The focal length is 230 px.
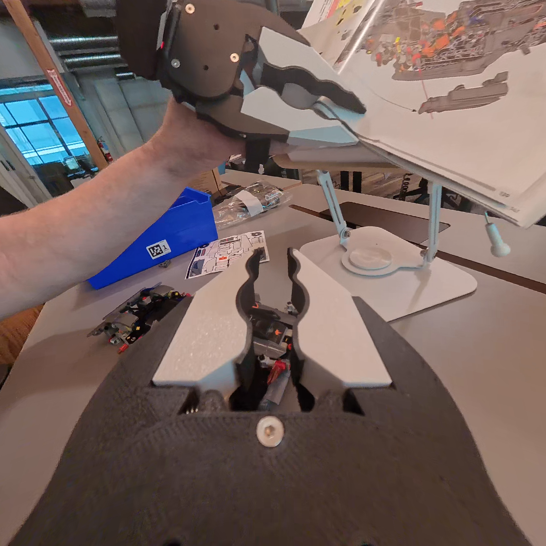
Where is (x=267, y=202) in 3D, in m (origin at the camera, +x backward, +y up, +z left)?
(-0.623, 0.192, 0.016)

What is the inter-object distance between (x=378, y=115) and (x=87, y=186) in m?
0.298

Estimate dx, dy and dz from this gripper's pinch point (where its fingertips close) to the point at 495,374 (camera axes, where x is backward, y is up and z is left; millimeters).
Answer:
(-45, -102, -191)

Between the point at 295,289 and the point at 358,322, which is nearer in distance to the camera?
the point at 358,322

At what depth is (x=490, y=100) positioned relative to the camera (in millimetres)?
158

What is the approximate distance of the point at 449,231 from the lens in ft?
1.302

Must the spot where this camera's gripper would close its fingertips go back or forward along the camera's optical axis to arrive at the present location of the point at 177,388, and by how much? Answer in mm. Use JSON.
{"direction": "back", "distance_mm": 91}

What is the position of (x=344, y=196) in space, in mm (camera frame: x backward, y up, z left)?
(-643, 216, -201)

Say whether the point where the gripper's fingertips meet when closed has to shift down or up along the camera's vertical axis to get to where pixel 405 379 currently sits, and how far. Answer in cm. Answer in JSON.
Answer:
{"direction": "down", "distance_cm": 4.5}

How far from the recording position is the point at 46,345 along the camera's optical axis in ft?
1.103

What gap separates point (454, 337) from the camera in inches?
9.15

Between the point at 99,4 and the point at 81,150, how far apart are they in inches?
105.92

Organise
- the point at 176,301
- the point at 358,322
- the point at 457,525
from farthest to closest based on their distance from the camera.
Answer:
the point at 176,301 → the point at 358,322 → the point at 457,525

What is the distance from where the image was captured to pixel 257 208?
0.612 m

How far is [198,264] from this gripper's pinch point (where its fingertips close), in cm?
34.2

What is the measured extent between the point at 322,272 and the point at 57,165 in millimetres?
6637

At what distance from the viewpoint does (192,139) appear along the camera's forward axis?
8.49 inches

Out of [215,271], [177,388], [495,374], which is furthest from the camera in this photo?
[215,271]

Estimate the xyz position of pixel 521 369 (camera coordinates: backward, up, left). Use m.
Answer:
(-0.196, -0.083, -0.213)

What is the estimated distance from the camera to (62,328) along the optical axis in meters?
0.363

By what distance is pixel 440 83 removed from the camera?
176 millimetres

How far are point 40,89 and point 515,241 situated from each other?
7257mm

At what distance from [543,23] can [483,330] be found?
24.3 centimetres

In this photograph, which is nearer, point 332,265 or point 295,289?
point 295,289

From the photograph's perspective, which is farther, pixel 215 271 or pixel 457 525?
pixel 215 271

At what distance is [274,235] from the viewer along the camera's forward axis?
511mm

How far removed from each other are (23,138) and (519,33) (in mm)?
7186
